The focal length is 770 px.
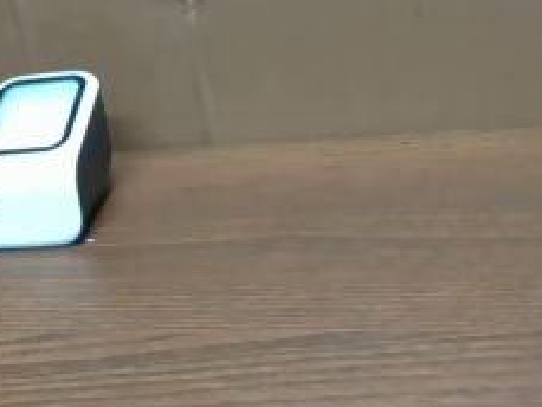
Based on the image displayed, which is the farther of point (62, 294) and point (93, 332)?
point (62, 294)

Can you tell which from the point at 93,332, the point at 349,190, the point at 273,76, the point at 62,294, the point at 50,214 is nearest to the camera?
the point at 93,332

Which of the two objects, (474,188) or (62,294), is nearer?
(62,294)

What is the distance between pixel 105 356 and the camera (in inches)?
16.25

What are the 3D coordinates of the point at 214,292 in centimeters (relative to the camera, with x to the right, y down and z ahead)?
(-3.4, 5.2, 45.7)

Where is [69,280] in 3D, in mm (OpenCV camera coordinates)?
(-129, 49, 486)

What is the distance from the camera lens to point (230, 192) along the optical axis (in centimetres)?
57.0

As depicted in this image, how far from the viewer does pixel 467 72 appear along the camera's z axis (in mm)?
592

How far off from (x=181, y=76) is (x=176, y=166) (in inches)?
2.95

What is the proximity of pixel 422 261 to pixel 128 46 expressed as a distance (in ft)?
1.008

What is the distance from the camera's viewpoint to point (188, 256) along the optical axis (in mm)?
497

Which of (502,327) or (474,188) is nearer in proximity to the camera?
(502,327)

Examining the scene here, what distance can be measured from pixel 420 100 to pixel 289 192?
0.444ft

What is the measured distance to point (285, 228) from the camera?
51.4 cm

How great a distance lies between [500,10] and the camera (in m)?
0.566

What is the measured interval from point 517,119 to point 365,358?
294mm

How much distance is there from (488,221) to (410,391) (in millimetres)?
166

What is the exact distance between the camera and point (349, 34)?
0.590m

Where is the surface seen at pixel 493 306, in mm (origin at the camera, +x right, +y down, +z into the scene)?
(116, 54, 415)

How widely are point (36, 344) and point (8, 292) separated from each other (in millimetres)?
67

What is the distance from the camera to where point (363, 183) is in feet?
1.825

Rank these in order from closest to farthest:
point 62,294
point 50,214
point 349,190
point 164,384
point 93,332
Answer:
1. point 164,384
2. point 93,332
3. point 62,294
4. point 50,214
5. point 349,190

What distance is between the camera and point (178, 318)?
0.437m
